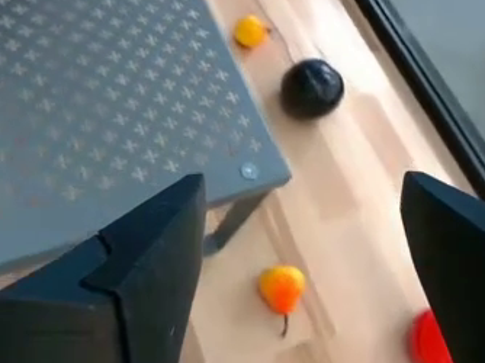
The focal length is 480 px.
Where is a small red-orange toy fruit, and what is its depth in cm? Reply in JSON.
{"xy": [280, 279], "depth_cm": 34.4}
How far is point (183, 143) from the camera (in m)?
0.25
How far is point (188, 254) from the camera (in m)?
0.09
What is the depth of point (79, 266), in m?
0.07
